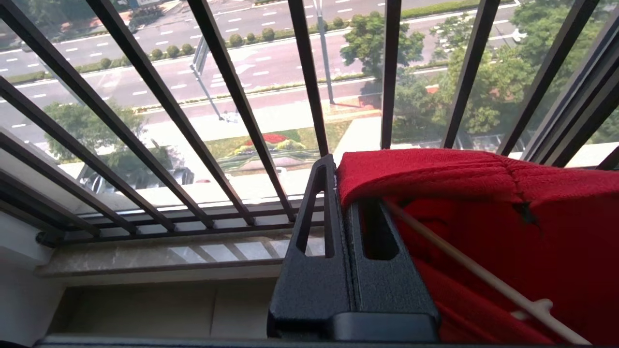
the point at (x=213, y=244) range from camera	104.8 centimeters
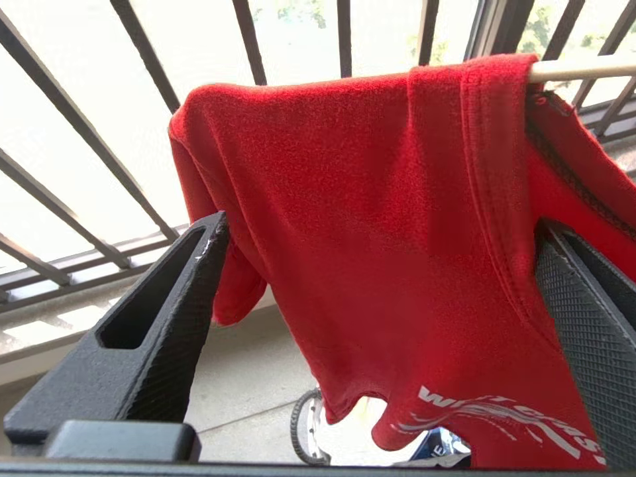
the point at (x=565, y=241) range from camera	12.5 centimeters
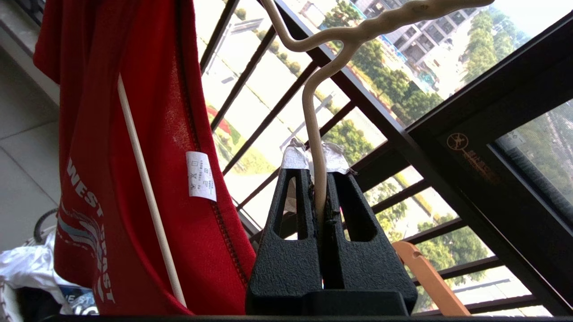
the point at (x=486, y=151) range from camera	61.8 centimeters
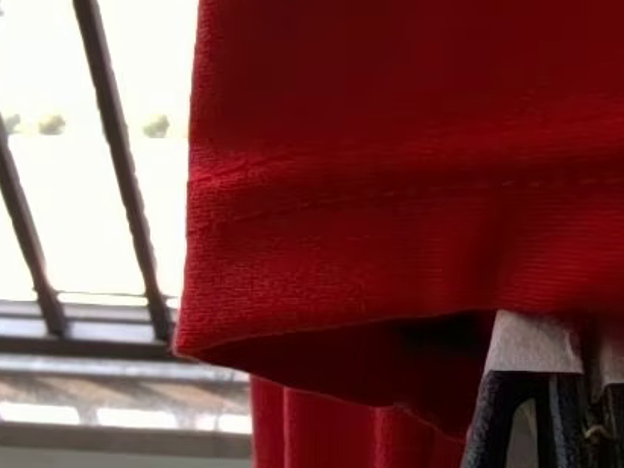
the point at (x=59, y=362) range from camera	131.2 centimeters
